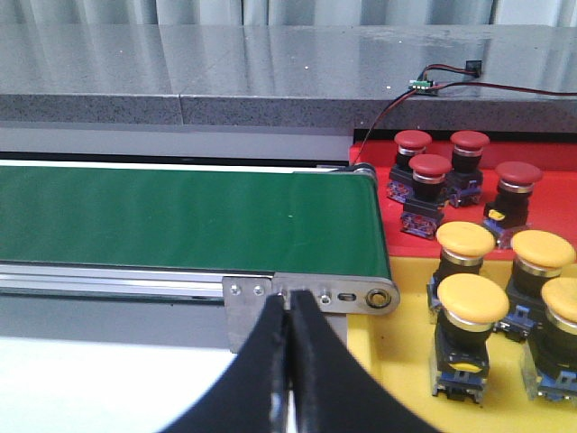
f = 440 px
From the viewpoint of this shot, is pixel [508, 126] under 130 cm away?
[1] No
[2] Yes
2

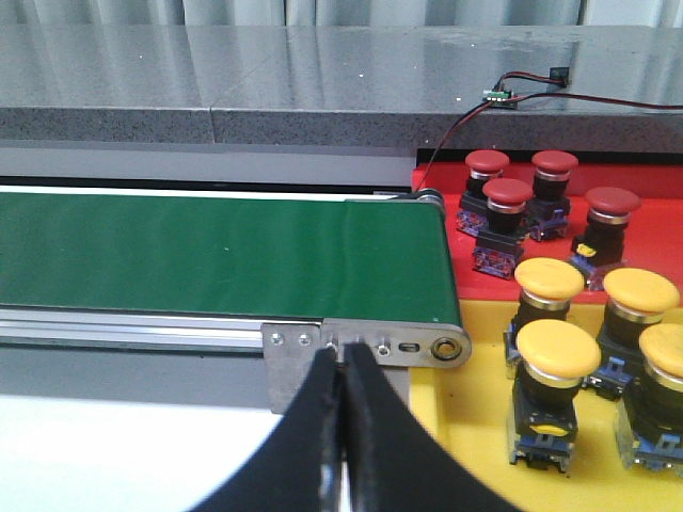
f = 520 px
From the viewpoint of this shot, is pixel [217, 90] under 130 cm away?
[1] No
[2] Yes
2

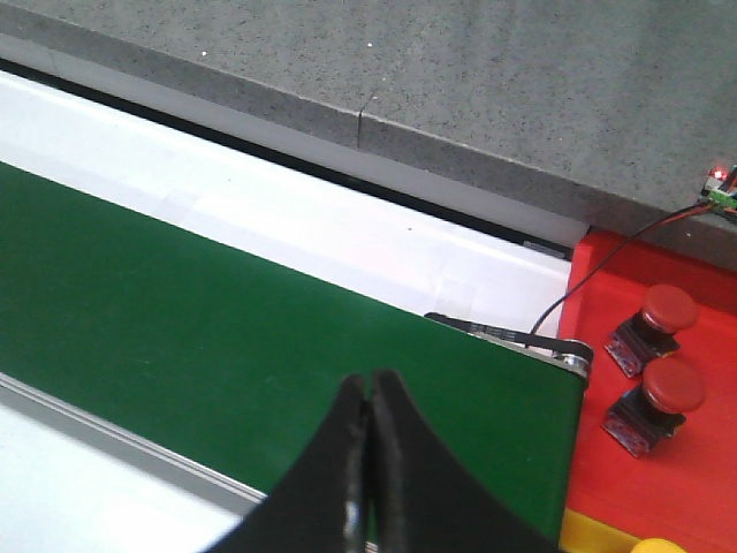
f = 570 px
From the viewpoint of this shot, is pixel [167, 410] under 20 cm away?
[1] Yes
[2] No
2

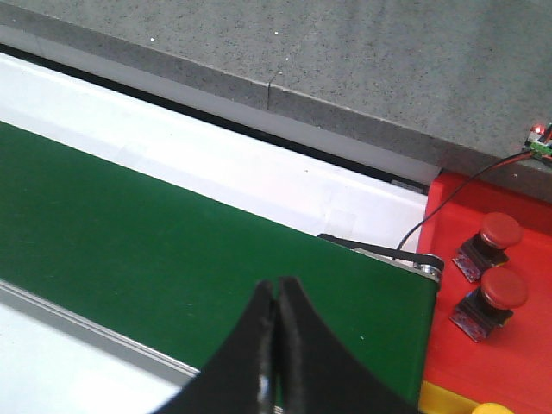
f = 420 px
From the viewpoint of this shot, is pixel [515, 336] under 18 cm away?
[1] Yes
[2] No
2

